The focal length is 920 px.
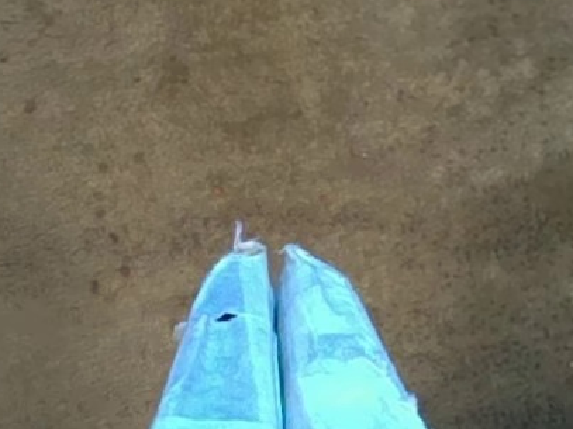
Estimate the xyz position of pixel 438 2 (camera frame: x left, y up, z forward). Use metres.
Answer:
(-0.082, 0.117, 0.539)

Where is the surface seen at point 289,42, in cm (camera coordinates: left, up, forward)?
(0.1, 9.6, 53.4)

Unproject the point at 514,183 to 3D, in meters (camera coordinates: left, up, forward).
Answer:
(-0.130, 0.016, 0.557)

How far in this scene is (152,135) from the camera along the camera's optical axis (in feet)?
1.746

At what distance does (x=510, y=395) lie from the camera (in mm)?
575

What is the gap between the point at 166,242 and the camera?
1.774ft

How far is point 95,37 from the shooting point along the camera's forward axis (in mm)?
522

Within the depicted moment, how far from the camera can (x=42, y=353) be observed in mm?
542

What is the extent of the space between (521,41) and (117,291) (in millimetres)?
272

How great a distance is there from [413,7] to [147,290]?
221 millimetres

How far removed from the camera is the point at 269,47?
0.532 meters

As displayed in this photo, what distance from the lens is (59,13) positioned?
51.9 cm

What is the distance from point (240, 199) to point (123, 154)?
0.073 meters

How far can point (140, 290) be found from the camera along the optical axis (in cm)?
54.2

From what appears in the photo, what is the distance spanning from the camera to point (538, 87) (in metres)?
0.552
